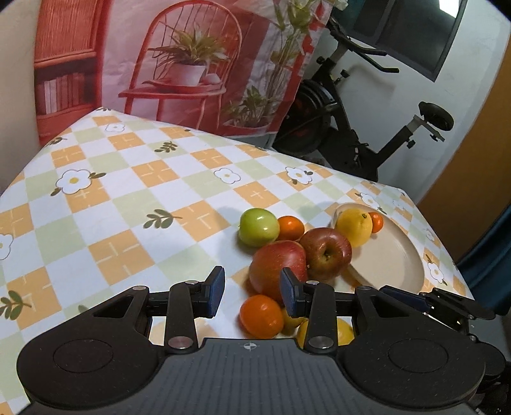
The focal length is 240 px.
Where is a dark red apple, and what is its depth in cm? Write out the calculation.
Position in the image: (327, 250)
Edges: (320, 227), (334, 277)
Size in pixels = √((334 − 320)² + (277 − 227)²) = 52 px
True size ≈ 5.8 cm
Depth = focal length × true size ÷ size in pixels = 240 × 5.8 ÷ 52 = 26.8 cm
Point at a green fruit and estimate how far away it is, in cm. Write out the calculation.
Position in the image: (259, 228)
Edges: (240, 225), (279, 230)
Size in pixels = √((279 − 240)² + (230 − 225)²) = 39 px
True size ≈ 4.6 cm
Depth = focal length × true size ÷ size in pixels = 240 × 4.6 ÷ 39 = 28.3 cm
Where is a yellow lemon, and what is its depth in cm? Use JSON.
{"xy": [354, 223], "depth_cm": 30.0}
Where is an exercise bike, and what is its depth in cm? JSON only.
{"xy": [306, 132], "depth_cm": 135.8}
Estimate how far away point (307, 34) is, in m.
0.920
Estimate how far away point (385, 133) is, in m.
1.262
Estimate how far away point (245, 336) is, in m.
0.203
